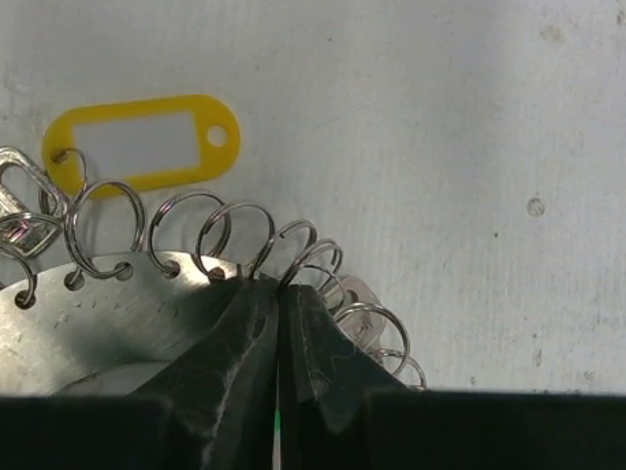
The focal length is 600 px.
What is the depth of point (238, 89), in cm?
15.9
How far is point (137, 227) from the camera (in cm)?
14.8
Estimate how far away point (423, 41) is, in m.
0.178
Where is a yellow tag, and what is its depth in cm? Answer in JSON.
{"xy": [163, 142], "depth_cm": 15.2}
